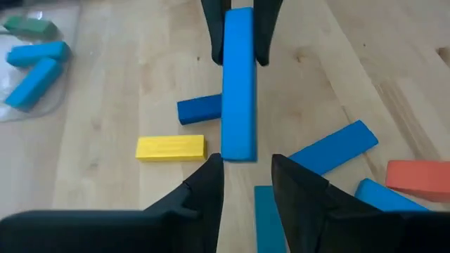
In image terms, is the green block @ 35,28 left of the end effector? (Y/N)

Y

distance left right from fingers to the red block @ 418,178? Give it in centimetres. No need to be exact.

16 cm right

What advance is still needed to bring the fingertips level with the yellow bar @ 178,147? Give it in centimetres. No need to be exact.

about 12 cm

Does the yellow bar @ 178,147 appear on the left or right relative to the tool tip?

left

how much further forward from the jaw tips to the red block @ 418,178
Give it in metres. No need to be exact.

about 0.08 m

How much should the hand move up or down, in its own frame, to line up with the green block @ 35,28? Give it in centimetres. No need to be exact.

8 cm up

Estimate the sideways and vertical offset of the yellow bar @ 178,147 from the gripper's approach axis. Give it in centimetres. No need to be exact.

6 cm left; 4 cm down

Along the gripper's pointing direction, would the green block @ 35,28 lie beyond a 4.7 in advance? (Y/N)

Y

